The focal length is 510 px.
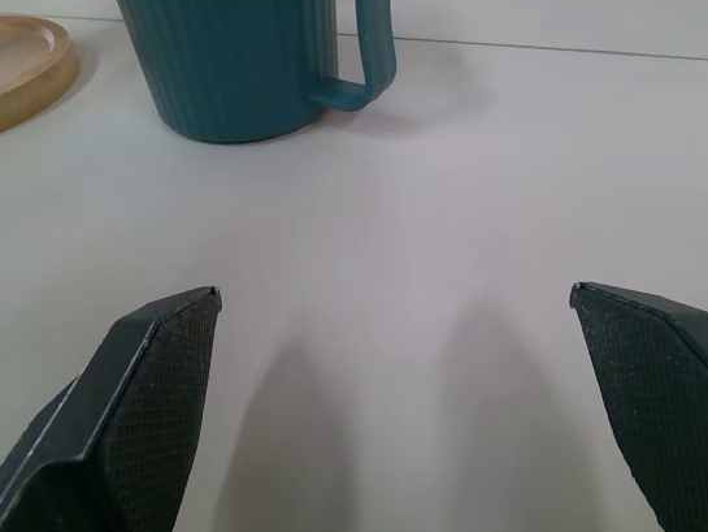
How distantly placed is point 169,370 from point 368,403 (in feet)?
0.189

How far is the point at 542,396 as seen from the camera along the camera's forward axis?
11.8 centimetres

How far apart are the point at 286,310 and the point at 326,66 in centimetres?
11.5

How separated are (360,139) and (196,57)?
6.8 cm

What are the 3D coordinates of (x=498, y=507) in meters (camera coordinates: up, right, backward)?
(-0.049, 0.029, -0.102)

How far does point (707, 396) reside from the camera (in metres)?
0.065

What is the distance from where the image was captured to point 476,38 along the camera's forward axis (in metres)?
0.275

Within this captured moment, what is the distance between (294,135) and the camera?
21.4 cm

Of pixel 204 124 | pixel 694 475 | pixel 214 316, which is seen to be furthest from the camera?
pixel 204 124

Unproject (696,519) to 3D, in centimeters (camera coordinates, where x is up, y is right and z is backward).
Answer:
(-3.3, 4.5, -6.6)

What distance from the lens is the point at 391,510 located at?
0.103 meters

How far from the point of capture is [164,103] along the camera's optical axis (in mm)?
210

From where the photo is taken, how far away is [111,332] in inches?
2.95

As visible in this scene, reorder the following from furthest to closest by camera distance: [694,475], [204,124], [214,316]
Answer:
[204,124], [214,316], [694,475]

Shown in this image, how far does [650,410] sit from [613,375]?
0.011 metres

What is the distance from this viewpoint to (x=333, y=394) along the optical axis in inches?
4.81

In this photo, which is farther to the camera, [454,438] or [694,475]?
[454,438]

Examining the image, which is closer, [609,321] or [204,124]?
[609,321]

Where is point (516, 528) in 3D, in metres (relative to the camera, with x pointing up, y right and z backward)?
(-0.051, 0.032, -0.098)

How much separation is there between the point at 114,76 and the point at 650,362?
287 millimetres

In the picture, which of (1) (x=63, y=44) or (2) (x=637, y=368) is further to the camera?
(1) (x=63, y=44)

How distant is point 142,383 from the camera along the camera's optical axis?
0.216 ft

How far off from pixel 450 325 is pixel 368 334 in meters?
0.022
